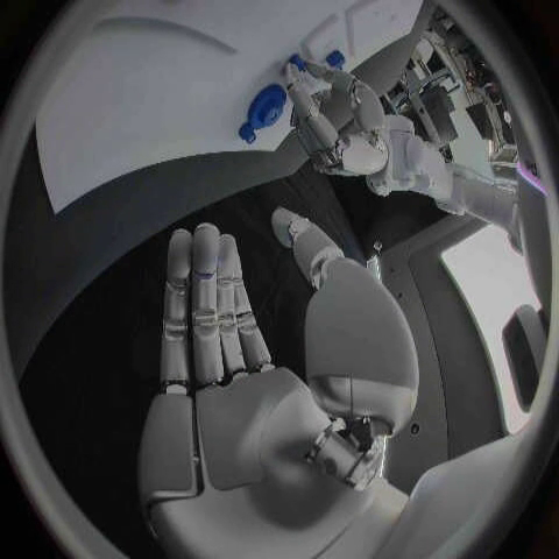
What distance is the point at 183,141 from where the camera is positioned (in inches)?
4.85

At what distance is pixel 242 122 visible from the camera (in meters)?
0.165

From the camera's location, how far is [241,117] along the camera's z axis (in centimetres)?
15.3

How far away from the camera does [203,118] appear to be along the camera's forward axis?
0.116 meters

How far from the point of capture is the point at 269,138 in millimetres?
253

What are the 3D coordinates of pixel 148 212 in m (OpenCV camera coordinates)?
(-0.185, -0.078, 0.175)

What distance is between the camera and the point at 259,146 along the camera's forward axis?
0.254 metres

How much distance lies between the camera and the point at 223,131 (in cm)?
15.4

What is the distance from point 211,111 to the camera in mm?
116

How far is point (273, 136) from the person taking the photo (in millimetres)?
258

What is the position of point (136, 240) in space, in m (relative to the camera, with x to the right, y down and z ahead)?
(-0.226, -0.051, 0.193)
